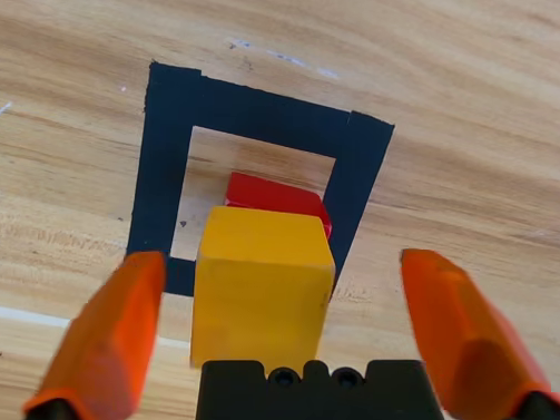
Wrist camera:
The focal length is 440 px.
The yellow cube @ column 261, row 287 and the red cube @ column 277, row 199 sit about 6.4 centimetres from each other.
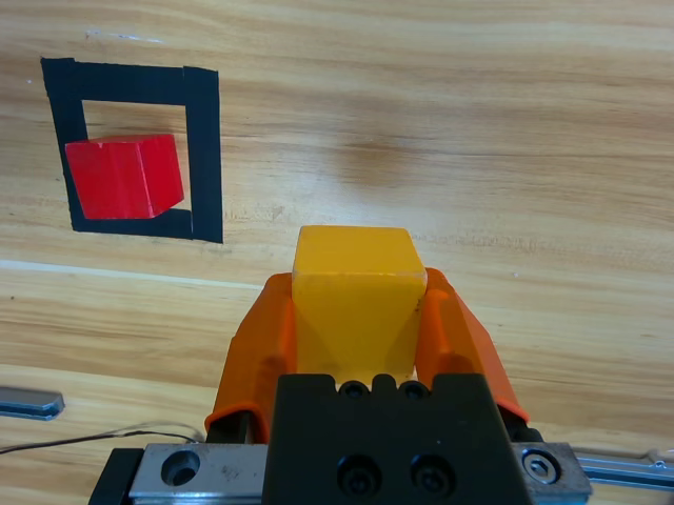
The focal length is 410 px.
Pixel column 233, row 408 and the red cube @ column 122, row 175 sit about 16.8 centimetres from each other.
